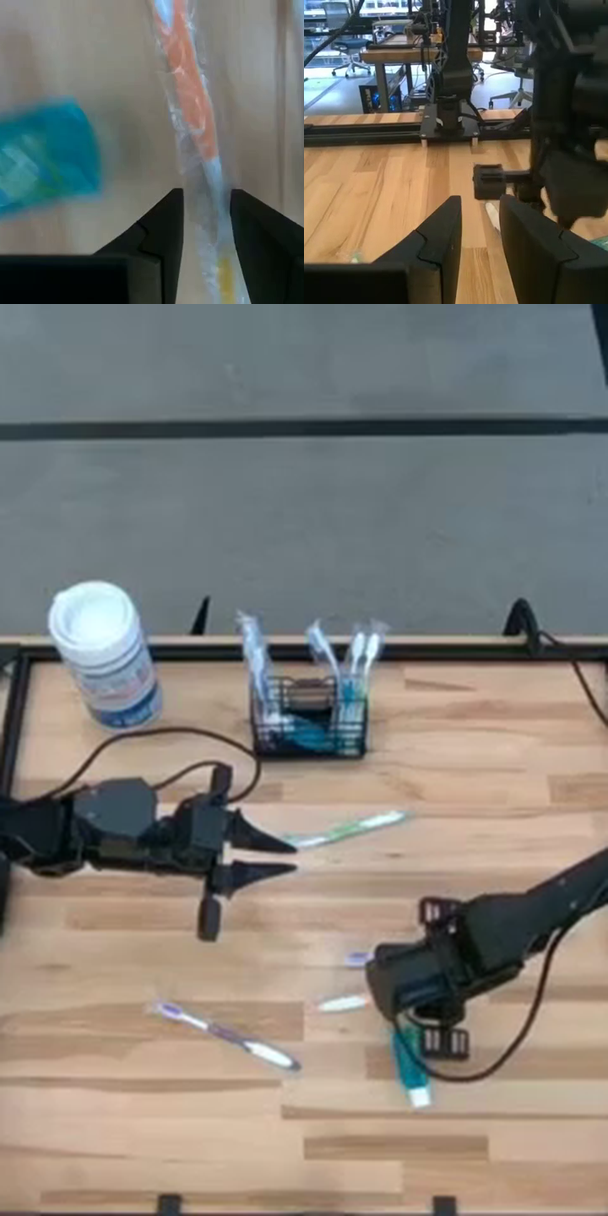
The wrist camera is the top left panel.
1. How far left/right, up/down and in/out from the fingertips is the wrapped orange toothbrush seen at x=194, y=126, in inches? Answer in a sentence.
Go 0.2 inches left, 1.0 inches up and 0.4 inches forward.
